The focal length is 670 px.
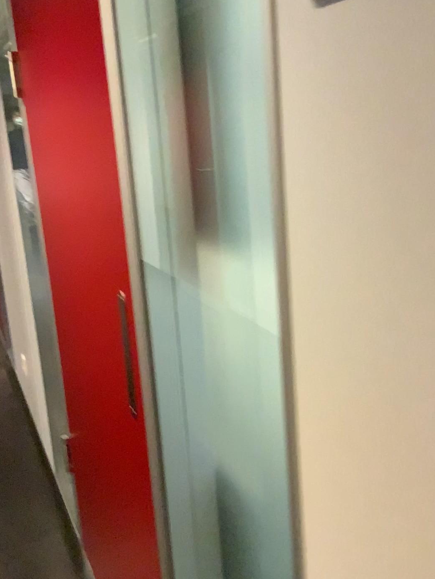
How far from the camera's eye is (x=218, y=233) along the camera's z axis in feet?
3.21

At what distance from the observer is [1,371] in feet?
13.5

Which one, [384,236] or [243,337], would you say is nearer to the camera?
[384,236]

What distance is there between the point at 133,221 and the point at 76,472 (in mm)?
1054

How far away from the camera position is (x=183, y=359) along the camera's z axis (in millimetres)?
1036

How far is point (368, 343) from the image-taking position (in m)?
0.47

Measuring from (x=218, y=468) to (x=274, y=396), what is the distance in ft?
0.66

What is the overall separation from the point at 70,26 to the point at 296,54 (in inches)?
31.6

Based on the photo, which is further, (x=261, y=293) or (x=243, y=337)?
(x=243, y=337)

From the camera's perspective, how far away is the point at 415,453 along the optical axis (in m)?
0.44

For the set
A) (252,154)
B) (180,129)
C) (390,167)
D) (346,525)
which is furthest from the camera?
(180,129)

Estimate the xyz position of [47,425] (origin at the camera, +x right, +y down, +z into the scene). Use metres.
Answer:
(-0.65, 0.52, 2.61)

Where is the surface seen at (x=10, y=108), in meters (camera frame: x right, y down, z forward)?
(-0.74, -0.65, 2.37)

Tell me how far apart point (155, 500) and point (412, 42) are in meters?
0.96

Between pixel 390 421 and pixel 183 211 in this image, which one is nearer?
pixel 390 421

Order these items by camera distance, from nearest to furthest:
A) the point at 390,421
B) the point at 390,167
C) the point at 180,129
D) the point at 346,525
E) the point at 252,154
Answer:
the point at 390,167
the point at 390,421
the point at 346,525
the point at 252,154
the point at 180,129

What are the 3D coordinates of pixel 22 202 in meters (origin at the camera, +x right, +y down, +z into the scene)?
(-0.77, -0.35, 2.64)

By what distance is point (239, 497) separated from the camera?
1.07 metres

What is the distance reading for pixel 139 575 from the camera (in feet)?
4.47

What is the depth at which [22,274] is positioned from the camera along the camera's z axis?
2.83 meters

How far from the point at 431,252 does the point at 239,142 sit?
0.53m

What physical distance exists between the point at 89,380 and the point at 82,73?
0.71 meters

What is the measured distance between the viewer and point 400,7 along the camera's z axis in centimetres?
39
